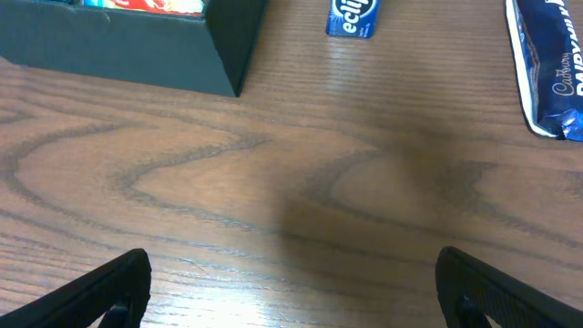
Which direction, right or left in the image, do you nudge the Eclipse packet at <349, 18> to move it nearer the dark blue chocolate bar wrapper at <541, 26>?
right
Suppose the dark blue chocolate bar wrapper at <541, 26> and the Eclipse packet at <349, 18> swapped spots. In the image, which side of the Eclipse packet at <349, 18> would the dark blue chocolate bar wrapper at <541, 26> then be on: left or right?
left
